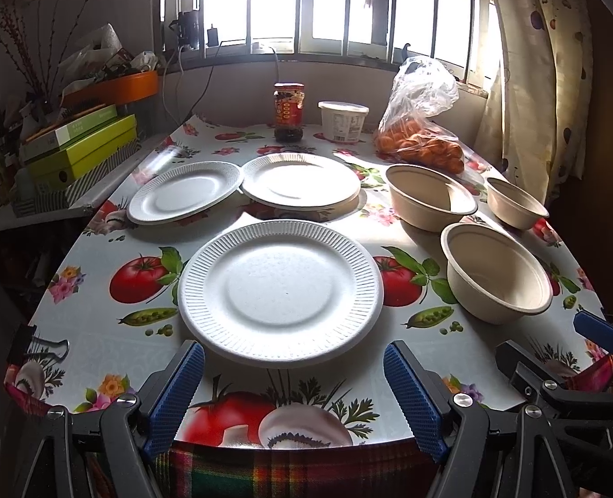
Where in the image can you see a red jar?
[288, 111]

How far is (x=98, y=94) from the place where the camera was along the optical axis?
47.8 cm

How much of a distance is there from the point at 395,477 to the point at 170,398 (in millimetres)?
141

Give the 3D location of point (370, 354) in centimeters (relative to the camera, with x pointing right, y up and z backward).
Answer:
(4.9, -7.8, -18.9)

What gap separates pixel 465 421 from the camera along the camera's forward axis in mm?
57

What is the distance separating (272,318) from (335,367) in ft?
0.208

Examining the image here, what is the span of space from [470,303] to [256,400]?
190mm

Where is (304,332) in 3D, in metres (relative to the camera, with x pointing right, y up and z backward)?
(-0.001, -0.062, -0.198)

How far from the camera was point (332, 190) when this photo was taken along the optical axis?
386 millimetres

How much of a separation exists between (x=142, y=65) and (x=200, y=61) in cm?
18.2

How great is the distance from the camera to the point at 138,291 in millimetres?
225

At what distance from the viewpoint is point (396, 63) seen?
68.9 cm

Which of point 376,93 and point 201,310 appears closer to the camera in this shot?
point 201,310

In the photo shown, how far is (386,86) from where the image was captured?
71.5 centimetres

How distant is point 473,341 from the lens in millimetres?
198

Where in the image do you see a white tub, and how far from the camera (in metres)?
(343,120), 0.572 metres

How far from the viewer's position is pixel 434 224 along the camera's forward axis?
0.967 ft

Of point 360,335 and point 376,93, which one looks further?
point 376,93

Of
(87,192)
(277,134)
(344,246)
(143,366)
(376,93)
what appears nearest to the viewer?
(143,366)
